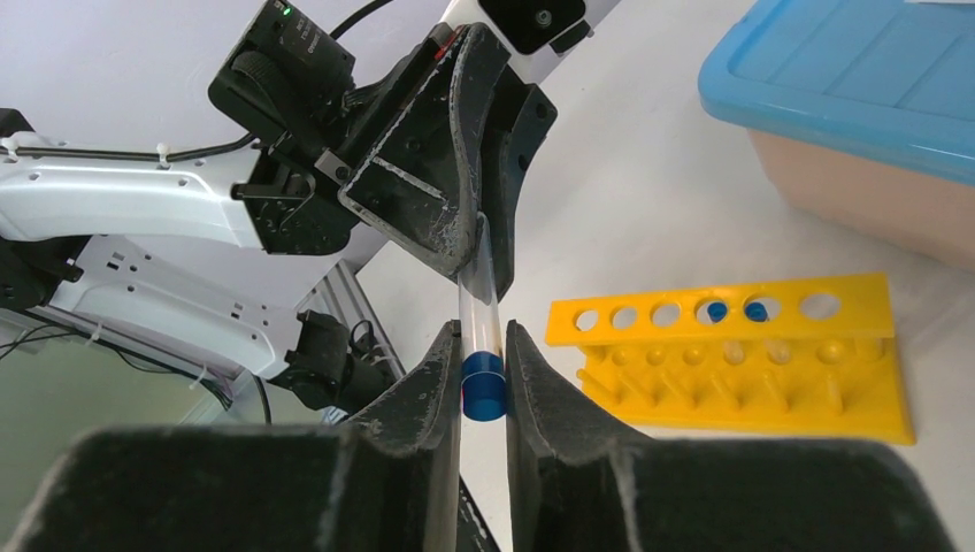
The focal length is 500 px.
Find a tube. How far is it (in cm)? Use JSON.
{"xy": [485, 397], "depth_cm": 12.8}
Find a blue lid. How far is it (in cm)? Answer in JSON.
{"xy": [837, 74], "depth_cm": 31.0}
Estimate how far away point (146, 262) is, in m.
0.431
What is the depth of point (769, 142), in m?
0.372
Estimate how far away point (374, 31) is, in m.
0.701
